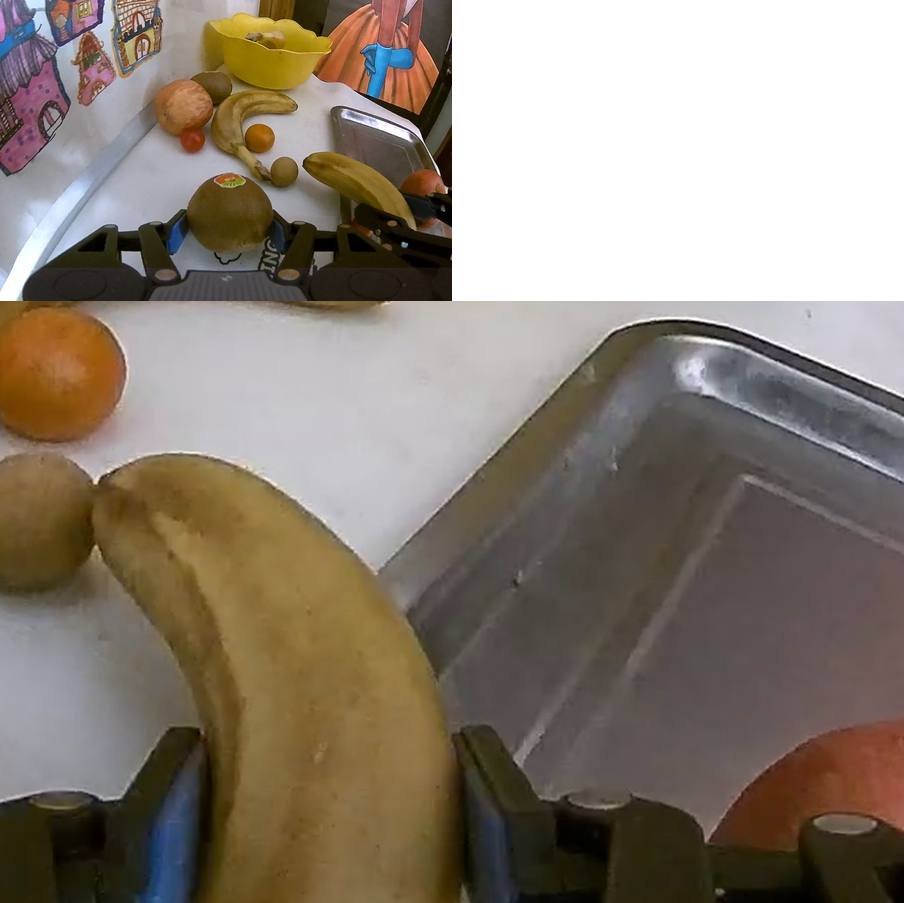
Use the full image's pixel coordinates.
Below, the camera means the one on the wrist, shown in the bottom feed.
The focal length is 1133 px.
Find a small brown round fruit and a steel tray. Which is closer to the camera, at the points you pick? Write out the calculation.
Small brown round fruit: at (25, 523), depth ≈ 21.7 cm
Steel tray: at (846, 588), depth ≈ 26.7 cm
Depths: 21.7 < 26.7
Answer: small brown round fruit
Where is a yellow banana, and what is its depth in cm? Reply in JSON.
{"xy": [302, 679], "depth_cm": 13.4}
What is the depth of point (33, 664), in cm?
21.6
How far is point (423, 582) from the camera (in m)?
0.233
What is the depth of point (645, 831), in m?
0.088
